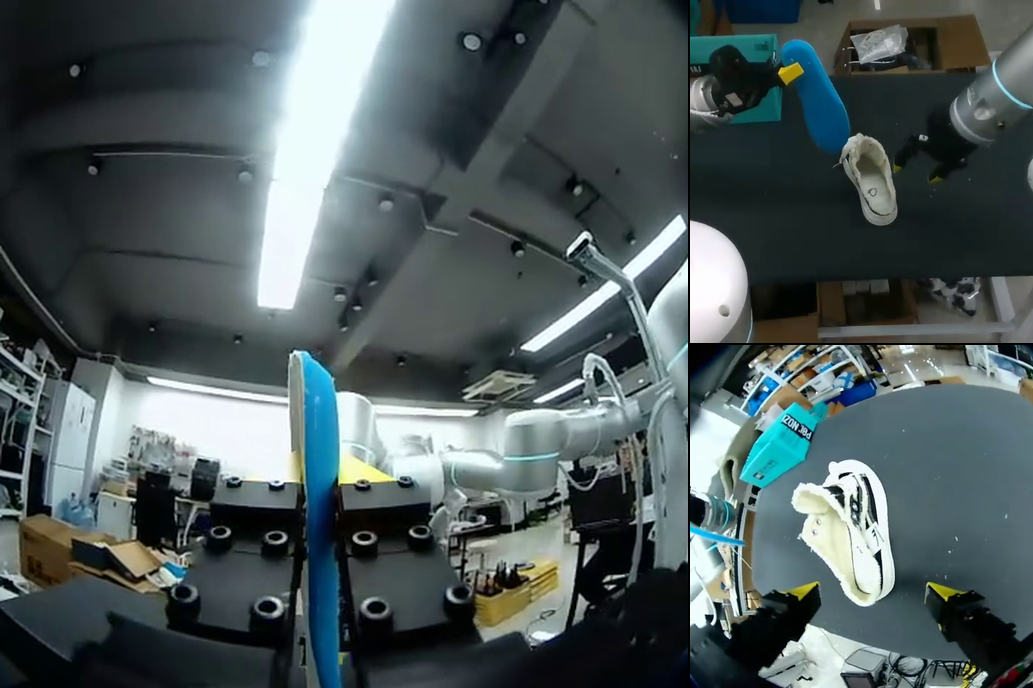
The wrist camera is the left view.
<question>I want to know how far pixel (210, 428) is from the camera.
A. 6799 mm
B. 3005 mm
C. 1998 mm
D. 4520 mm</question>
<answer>D</answer>
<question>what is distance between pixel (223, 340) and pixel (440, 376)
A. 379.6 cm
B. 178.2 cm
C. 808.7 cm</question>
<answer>A</answer>
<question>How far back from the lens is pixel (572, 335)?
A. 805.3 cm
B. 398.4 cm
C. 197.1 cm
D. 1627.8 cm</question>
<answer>B</answer>
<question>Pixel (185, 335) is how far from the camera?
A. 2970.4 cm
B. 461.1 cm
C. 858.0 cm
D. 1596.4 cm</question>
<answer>B</answer>
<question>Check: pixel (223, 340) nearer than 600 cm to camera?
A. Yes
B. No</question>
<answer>A</answer>
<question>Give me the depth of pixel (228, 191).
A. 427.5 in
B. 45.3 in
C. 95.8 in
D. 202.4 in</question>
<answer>C</answer>
